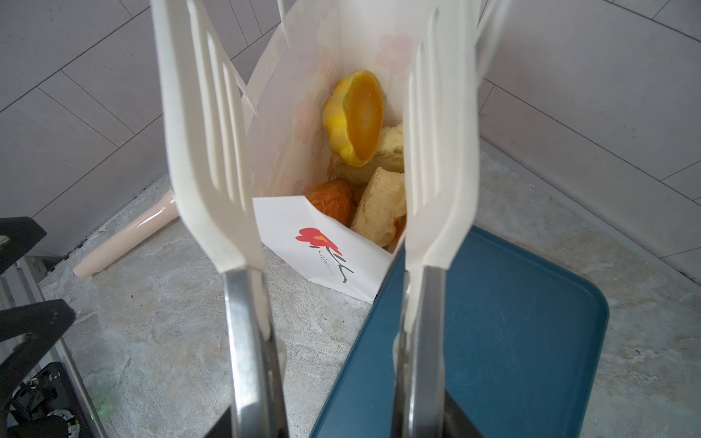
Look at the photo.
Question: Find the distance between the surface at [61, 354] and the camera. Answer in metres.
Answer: 0.392 metres

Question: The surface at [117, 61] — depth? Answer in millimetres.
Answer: 395 millimetres

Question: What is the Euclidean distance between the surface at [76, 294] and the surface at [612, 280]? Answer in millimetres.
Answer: 838 millimetres

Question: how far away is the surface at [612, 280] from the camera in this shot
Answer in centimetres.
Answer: 34.2 centimetres

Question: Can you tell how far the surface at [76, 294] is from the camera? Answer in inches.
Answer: 16.7 inches

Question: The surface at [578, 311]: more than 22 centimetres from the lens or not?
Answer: Yes

